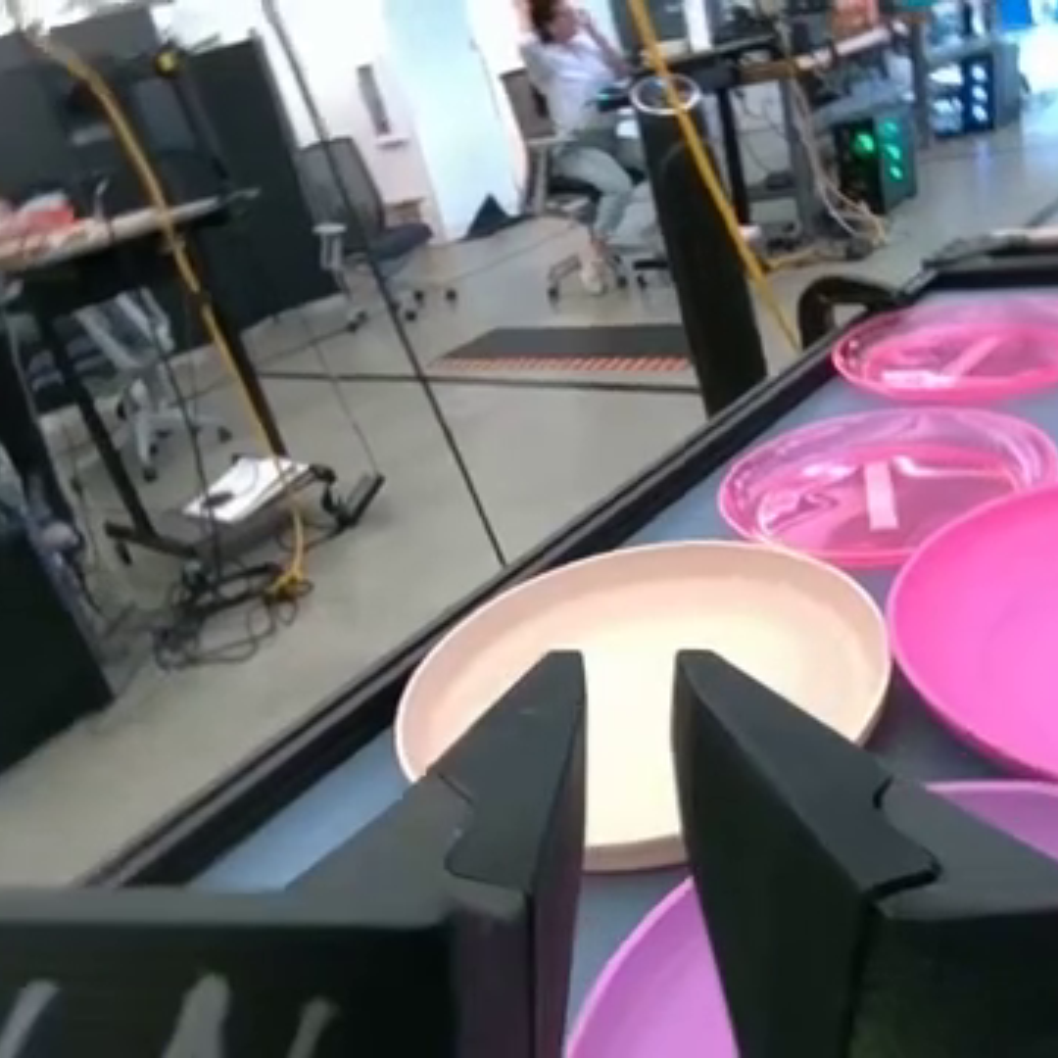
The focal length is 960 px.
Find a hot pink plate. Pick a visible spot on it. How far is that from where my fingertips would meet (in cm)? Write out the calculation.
Where the fingertips would meet: at (639, 705), depth: about 11.0 cm
Hot pink plate: at (841, 495), depth: about 48.2 cm
Ahead = object depth - fingertip depth = 48.2 - 11.0 = 37.2 cm
Right of the fingertips: about 13.7 cm
Down from the fingertips: about -4.1 cm
Distance = sqrt(ahead^2 + right^2 + down^2) = sqrt(37.2^2 + 13.7^2 + (-4.1)^2) = 39.9 cm
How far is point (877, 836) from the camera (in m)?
0.064
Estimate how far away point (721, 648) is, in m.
0.393
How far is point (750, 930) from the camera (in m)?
0.082
